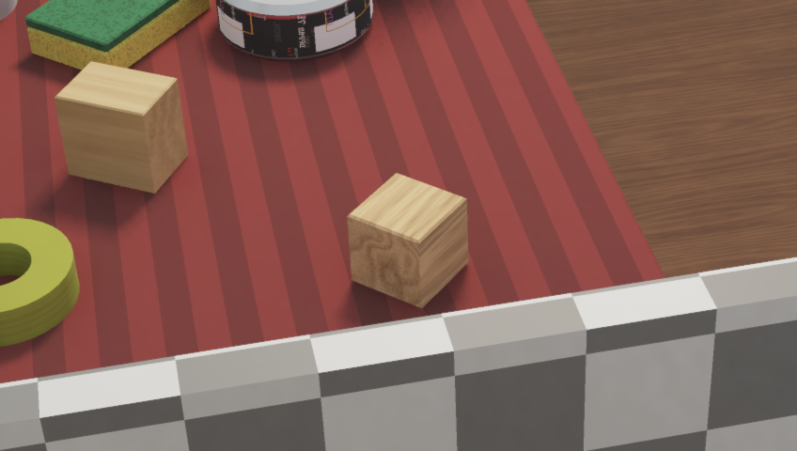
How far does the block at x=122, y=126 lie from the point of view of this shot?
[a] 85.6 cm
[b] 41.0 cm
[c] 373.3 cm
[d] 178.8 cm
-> a
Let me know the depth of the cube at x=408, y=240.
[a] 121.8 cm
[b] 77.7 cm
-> b
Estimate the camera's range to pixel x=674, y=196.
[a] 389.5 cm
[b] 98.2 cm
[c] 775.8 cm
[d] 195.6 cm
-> d
